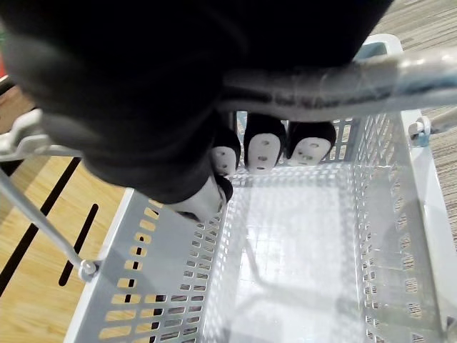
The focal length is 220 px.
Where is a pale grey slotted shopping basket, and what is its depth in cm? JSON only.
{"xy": [323, 253], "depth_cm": 30.9}
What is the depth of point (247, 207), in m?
0.377
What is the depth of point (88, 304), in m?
0.185
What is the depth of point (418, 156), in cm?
13.6
